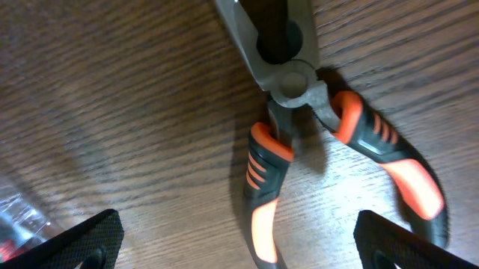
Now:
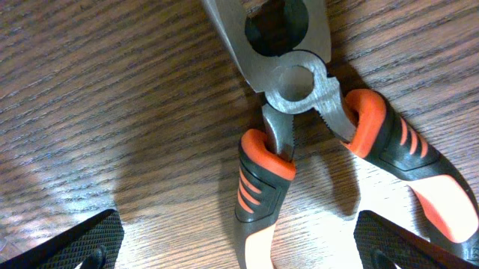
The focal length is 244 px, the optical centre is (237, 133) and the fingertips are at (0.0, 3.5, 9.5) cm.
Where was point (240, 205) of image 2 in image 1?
[248, 183]
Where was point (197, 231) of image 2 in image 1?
[210, 211]
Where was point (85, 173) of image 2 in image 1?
[121, 158]
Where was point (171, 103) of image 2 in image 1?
[195, 101]
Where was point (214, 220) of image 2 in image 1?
[225, 201]
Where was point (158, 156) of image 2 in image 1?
[182, 144]
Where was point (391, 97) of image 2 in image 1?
[370, 98]
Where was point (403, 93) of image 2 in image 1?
[379, 95]
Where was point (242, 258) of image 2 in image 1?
[249, 231]
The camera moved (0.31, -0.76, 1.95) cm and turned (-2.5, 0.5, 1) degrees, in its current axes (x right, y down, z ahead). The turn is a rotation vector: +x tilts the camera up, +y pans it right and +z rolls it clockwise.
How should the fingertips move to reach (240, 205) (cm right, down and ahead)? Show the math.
Match in image 1: (248, 183)
Lens distortion: small
Without the rotation = (248, 183) rotated by (2.5, -0.5, -1) degrees = (247, 172)
Disparity in y = 172 - 205 = -33 px
Pixels from centre = 172 - 133 = 39 px
Depth = (focal length * move down - pixels from centre * move ahead) / disparity = (244 * (-0.76) - 39 * 1.95) / (-33) = (-185.44 - 76.05) / (-33) = -261.49 / (-33) = 7.9 cm
Right of the camera = (x - centre x) * depth / focal length = (240 - 237) * 7.9 / 244 = 0.1 cm
Down from the camera = (y - centre y) * depth / focal length = (205 - 133) * 7.9 / 244 = 2.3 cm
From the fingertips = (right, down, depth) - fingertips = (0.1, 2.3, 7.9) - (0.0, 3.5, 9.5) = (0.1, -1.2, -1.6) cm
If I closed now, would that point be between the fingertips? maybe
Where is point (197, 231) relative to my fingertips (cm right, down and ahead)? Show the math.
Match in image 1: (210, 211)
Lens distortion: small
Without the rotation = (210, 211) rotated by (2.5, -0.5, -1) degrees = (209, 200)
Disparity in y = 200 - 231 = -31 px
Pixels from centre = 200 - 133 = 67 px
Depth = (focal length * move down - pixels from centre * move ahead) / disparity = (244 * (-0.76) - 67 * 1.95) / (-31) = (-185.44 - 130.65) / (-31) = -316.09 / (-31) = 10.2 cm
Right of the camera = (x - centre x) * depth / focal length = (197 - 237) * 10.2 / 244 = -1.7 cm
Down from the camera = (y - centre y) * depth / focal length = (231 - 133) * 10.2 / 244 = 4.1 cm
From the fingertips = (right, down, depth) - fingertips = (-1.7, 4.1, 10.2) - (0.0, 3.5, 9.5) = (-1.7, 0.6, 0.7) cm
If I closed now, would that point be between the fingertips? yes
